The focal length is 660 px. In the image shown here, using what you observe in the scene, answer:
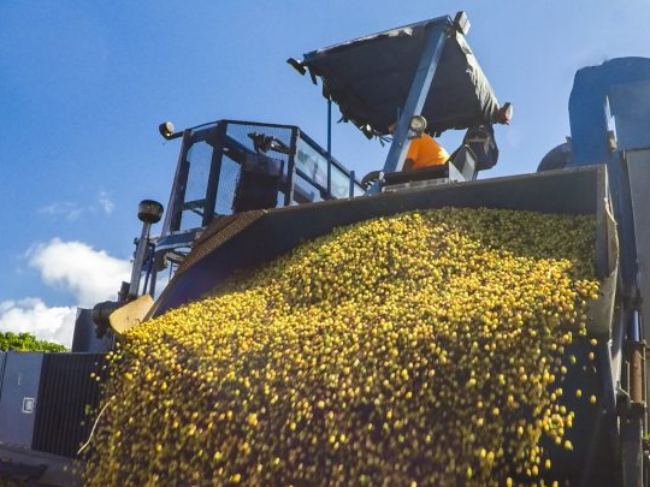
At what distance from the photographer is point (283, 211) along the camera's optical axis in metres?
3.59

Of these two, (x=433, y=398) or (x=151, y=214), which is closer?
(x=433, y=398)

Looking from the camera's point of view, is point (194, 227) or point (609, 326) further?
point (194, 227)

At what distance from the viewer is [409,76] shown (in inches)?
224

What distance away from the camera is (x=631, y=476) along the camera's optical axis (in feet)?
8.62

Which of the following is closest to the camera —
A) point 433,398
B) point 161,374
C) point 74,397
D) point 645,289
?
point 433,398

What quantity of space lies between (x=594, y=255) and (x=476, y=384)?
0.85 m

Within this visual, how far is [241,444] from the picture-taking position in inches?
92.6

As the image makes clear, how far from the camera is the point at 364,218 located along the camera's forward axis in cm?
345

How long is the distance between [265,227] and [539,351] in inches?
72.3

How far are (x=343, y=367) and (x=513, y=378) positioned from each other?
606 millimetres

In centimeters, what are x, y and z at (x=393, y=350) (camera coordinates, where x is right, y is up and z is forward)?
(25, -39, 235)

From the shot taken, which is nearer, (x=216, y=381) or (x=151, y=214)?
(x=216, y=381)

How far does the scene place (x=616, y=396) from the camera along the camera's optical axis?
102 inches

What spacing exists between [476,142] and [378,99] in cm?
109

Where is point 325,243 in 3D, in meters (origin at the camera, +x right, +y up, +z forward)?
(0.01, 0.00, 3.37)

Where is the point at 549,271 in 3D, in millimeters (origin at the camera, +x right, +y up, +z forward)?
(895, -111, 2560)

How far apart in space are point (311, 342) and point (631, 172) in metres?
2.61

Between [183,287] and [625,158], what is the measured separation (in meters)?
2.84

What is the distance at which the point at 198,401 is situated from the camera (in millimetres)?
2563

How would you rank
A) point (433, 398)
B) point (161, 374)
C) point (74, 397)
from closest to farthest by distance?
1. point (433, 398)
2. point (161, 374)
3. point (74, 397)

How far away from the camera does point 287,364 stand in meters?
2.50

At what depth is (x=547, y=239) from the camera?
286cm
